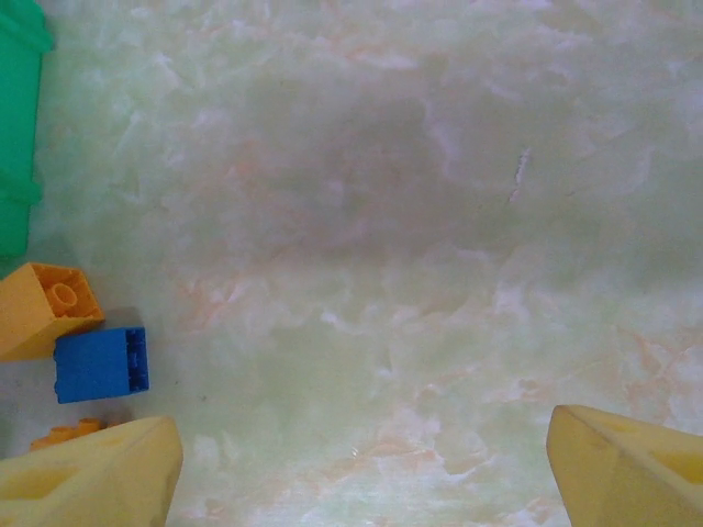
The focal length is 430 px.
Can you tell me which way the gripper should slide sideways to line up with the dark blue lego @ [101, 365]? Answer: left
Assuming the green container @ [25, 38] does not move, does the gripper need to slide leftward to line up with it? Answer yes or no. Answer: yes
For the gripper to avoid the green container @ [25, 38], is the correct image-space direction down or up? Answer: down
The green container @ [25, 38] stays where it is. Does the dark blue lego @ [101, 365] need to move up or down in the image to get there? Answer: up
